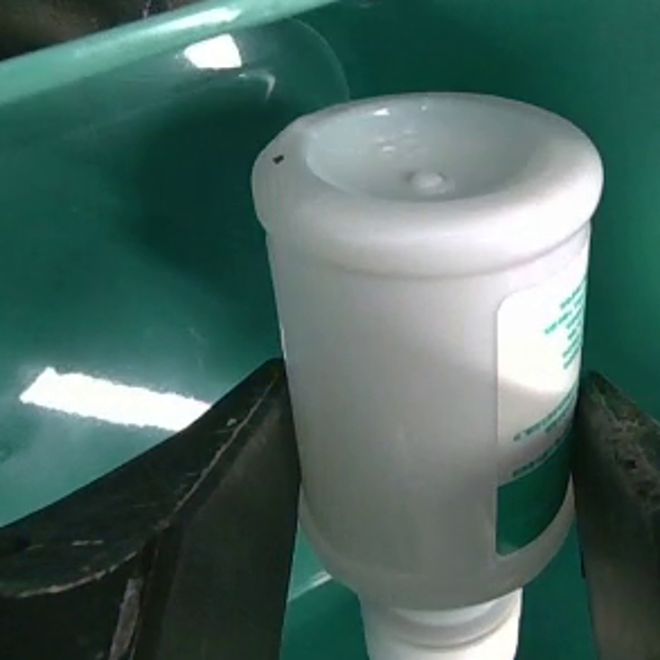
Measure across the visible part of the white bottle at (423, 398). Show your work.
Actual size ≈ 3.9 cm
Edges: (291, 398), (573, 398)
Apparent size = 573 - 291 = 282 px
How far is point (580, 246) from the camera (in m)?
0.112
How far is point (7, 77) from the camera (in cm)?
6.6
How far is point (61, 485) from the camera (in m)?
0.197
